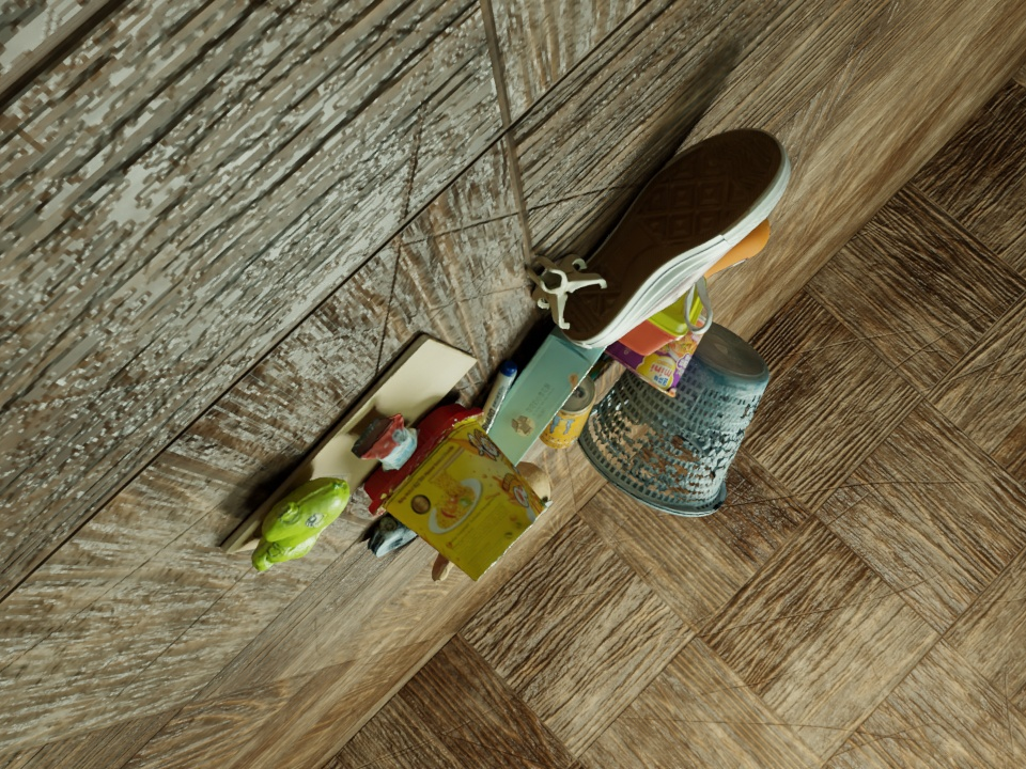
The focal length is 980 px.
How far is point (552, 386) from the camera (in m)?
0.924
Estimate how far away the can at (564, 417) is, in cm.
116.4
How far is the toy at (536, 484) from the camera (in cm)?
128.2
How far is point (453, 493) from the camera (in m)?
0.784
